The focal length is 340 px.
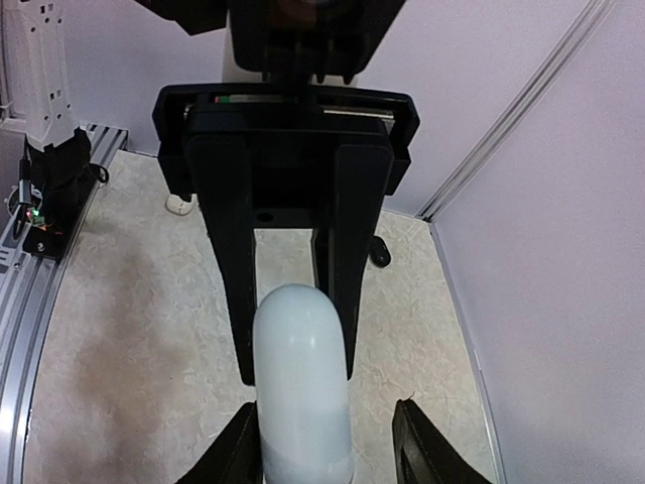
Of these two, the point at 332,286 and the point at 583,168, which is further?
the point at 583,168

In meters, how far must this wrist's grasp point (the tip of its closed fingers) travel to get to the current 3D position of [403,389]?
0.469

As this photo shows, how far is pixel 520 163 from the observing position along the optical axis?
24.12 inches

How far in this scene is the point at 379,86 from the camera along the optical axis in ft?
1.905

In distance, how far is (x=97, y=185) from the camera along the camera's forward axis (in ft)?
1.614

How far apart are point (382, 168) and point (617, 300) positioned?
521 mm

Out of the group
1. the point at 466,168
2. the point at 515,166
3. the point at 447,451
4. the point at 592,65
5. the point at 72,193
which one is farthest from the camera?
the point at 466,168

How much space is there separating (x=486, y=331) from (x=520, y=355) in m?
0.100

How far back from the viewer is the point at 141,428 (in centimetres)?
32.3

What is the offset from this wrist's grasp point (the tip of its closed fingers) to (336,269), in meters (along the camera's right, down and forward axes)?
(0.003, -0.044, 0.014)

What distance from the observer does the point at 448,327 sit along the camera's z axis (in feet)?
2.068

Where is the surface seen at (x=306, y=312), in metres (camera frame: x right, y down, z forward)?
(-0.004, 0.018, 0.088)

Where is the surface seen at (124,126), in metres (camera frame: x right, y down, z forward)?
(-0.402, -0.230, 0.587)

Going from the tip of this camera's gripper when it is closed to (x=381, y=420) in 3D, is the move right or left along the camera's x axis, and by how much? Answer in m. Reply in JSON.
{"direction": "right", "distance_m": 0.084}

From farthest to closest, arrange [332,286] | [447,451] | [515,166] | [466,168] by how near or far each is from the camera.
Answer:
[466,168] > [515,166] > [332,286] > [447,451]

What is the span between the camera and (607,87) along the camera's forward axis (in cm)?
42.2

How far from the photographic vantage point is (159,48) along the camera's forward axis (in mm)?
479

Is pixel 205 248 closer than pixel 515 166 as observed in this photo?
Yes

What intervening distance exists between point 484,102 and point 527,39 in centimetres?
16.4

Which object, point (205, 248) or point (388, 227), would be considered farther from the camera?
point (388, 227)

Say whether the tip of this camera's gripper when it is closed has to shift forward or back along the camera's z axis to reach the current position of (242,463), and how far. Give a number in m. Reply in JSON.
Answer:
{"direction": "back", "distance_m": 0.025}

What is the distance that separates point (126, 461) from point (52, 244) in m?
0.310

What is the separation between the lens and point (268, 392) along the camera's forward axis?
8.2 cm

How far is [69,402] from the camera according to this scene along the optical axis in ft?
0.973

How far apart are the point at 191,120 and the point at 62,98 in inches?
13.93

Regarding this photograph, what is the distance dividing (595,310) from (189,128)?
58.6 centimetres

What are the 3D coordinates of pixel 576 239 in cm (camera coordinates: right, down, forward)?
(42.7, -0.2, 47.3)
